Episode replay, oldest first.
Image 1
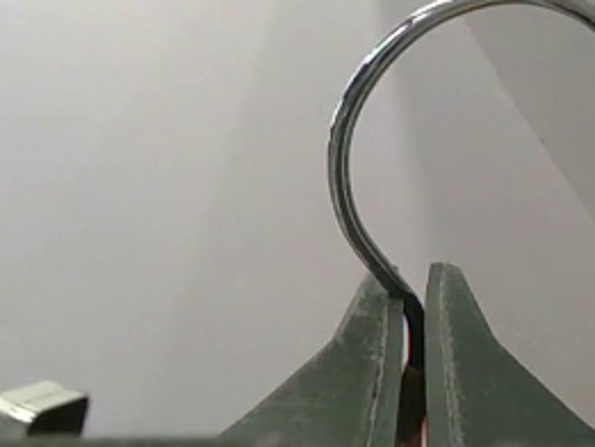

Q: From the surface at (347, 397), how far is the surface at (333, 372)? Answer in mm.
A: 7 millimeters
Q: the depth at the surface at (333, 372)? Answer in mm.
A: 98 millimeters
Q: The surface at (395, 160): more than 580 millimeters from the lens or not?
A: yes
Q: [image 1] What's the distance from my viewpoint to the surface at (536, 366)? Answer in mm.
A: 1008 millimeters
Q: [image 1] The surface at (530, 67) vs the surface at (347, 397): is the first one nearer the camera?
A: no
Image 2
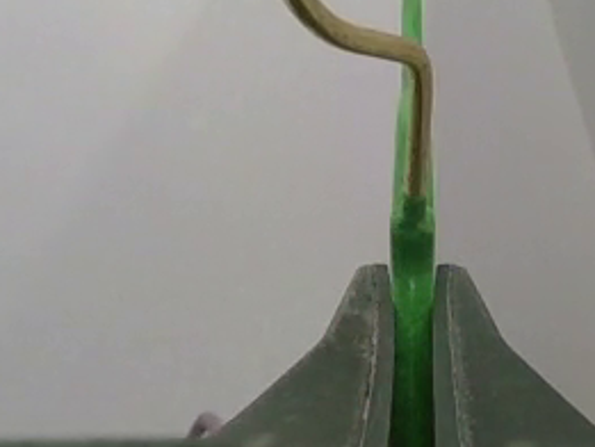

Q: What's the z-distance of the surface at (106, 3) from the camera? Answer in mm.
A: 788 millimeters
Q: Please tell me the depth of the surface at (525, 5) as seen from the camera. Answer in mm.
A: 934 millimeters
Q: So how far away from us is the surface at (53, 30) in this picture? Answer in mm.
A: 775 millimeters
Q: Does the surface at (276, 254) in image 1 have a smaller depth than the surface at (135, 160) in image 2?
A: no
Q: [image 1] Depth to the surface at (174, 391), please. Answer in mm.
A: 888 millimeters
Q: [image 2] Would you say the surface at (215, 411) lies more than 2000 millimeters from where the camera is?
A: no
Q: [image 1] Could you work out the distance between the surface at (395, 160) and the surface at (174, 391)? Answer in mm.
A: 340 millimeters
